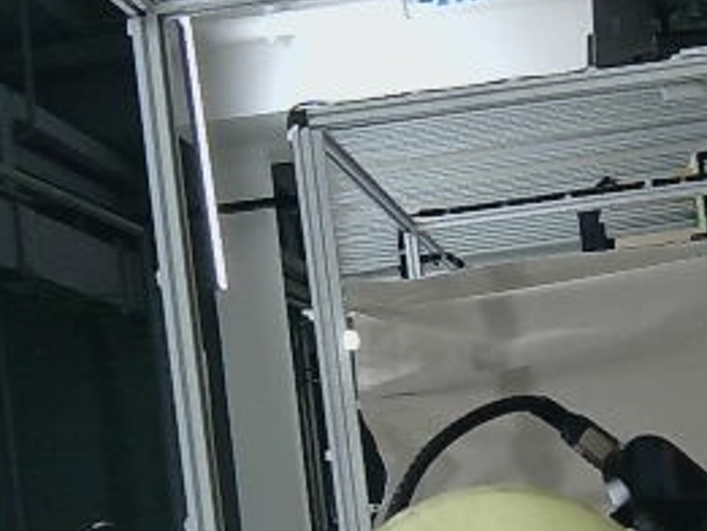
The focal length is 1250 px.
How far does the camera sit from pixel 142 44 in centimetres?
151.1

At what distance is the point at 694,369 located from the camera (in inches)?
75.83

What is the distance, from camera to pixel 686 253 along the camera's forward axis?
1948 millimetres

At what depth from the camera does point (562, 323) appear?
1977mm

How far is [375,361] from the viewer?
6.689ft
